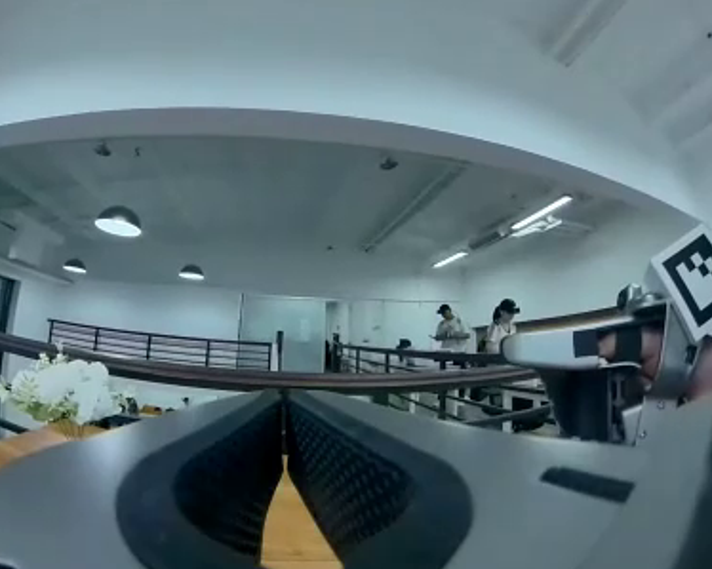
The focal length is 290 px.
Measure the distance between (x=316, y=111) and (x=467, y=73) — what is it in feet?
3.77

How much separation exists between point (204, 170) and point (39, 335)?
560.8 centimetres

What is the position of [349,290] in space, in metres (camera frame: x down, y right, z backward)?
(0.126, -0.137, -6.283)

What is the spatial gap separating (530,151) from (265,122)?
1510 mm

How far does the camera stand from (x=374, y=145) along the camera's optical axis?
145.2cm

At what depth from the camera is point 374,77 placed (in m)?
1.36

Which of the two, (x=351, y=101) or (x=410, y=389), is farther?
(x=351, y=101)

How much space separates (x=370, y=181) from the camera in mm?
4155

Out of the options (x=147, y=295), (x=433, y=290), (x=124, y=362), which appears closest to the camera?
(x=124, y=362)

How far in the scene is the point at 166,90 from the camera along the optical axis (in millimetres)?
1015

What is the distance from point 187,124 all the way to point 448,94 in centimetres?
145.6

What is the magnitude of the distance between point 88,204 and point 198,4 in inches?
166.69

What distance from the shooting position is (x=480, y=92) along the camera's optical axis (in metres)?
1.59

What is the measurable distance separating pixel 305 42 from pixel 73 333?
7.25 m

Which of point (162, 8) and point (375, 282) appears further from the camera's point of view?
point (375, 282)

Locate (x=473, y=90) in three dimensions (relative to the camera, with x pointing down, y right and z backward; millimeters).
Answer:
(-1158, 781, -1570)

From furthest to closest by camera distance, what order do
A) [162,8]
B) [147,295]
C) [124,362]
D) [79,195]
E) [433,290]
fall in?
[433,290] > [147,295] > [79,195] > [162,8] > [124,362]

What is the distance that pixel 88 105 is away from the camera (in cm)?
87.5

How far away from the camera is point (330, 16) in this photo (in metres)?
1.42

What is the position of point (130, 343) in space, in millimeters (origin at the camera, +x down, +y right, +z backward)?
(1415, -4738, -4952)

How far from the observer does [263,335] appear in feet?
19.20

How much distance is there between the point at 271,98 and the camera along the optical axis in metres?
1.16

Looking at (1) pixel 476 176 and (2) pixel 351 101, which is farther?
(1) pixel 476 176
